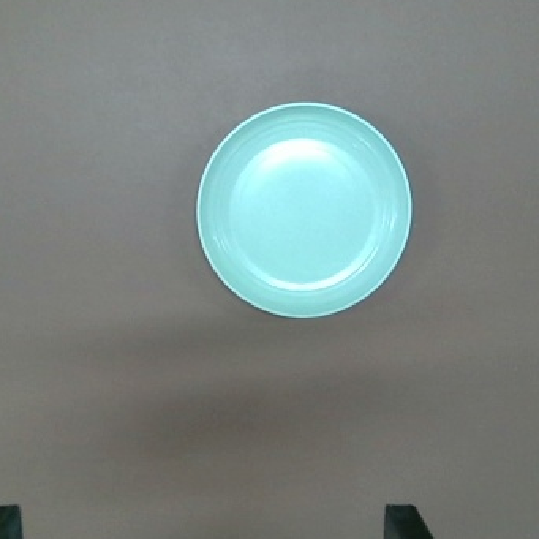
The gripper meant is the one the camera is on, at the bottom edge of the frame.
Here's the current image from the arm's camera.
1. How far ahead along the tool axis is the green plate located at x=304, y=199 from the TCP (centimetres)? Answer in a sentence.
Along where the gripper points, the separation between its tips and the green plate located at x=304, y=199 is 42.6 cm.
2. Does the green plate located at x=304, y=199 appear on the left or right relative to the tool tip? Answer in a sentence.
Relative to the gripper, the green plate located at x=304, y=199 is on the right.
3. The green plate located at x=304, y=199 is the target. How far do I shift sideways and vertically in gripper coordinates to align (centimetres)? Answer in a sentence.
To center the green plate located at x=304, y=199 on the tool axis, the gripper moves 6.7 cm to the right and 10.7 cm up.
